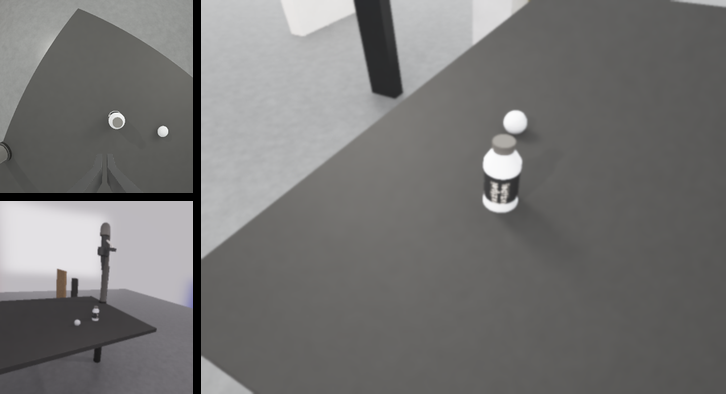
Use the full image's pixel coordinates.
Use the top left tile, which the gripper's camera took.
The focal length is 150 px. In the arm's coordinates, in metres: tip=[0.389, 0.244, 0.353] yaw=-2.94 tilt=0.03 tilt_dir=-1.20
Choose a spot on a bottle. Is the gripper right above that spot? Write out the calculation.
Bottle: at (116, 120)
Where the gripper would land: (105, 116)
Gap right in the image ~ 0.032 m
Gap up in the image ~ 0.001 m
Image right, in the arm's axes = (cos(yaw), sin(yaw)) = (cos(-2.94), sin(-2.94)) = (-0.980, -0.200)
Image up, in the arm's axes = (-sin(yaw), cos(yaw)) = (0.200, -0.980)
Move = gap right * image right + gap up * image up = 0.032 * (-0.980, -0.200) + 0.001 * (0.200, -0.980) = (-0.031, -0.007) m
New position = tip + move = (0.389, 0.244) + (-0.031, -0.007) = (0.358, 0.237) m
Length of the move = sqrt((-0.031)**2 + (-0.007)**2) = 0.032 m
Lined up (within 0.02 m)? 0.032 >= 0.02, so no
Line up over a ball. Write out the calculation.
Ball: at (162, 131)
Where the gripper would land: (105, 116)
Gap right in the image ~ 0.201 m
Gap up in the image ~ -0.051 m
Image right, in the arm's axes = (cos(yaw), sin(yaw)) = (cos(-2.94), sin(-2.94)) = (-0.980, -0.200)
Image up, in the arm's axes = (-sin(yaw), cos(yaw)) = (0.200, -0.980)
Move = gap right * image right + gap up * image up = 0.201 * (-0.980, -0.200) + (-0.051) * (0.200, -0.980) = (-0.207, 0.010) m
New position = tip + move = (0.389, 0.244) + (-0.207, 0.010) = (0.182, 0.254) m
Length of the move = sqrt((-0.207)**2 + 0.010**2) = 0.207 m
Already lined up (within 0.02 m)? 0.207 >= 0.02, so no
